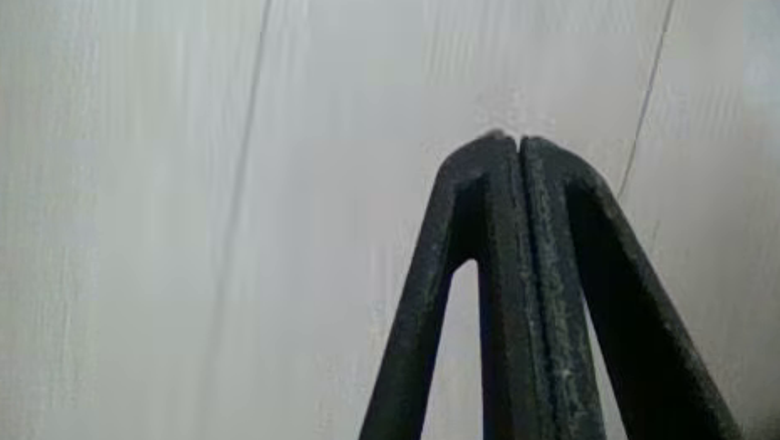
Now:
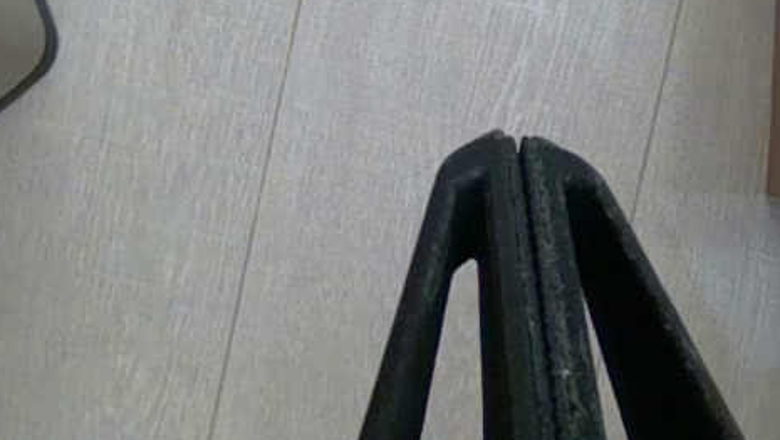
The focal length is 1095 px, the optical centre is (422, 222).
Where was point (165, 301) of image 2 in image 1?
[175, 108]
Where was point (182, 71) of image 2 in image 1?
out of view
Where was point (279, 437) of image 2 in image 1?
[299, 245]
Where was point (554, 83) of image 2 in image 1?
out of view
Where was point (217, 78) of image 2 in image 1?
out of view
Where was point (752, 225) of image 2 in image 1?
out of view
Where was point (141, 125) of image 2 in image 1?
out of view
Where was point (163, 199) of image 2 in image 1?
out of view
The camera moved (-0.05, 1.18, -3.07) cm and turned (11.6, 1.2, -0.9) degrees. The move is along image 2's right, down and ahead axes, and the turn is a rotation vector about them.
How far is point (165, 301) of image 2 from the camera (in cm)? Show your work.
In image 1: (175, 108)
Lens distortion: small
With the camera's turn undone = (175, 108) rotated by (-11.6, -1.2, 0.9) degrees = (151, 326)
Disparity in y = 326 - 301 = 25 px
Pixels from centre = 326 - 222 = 104 px
Depth = (focal length * move down - pixels from centre * move ahead) / disparity = (1095 * 1.18 - 104 * (-3.07)) / 25 = (1292.1 - (-319.28)) / 25 = 1611.38 / 25 = 64.5 cm
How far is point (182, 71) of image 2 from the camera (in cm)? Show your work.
In image 1: out of view, so can't triangulate
Estimated depth ≈ 63.4 cm
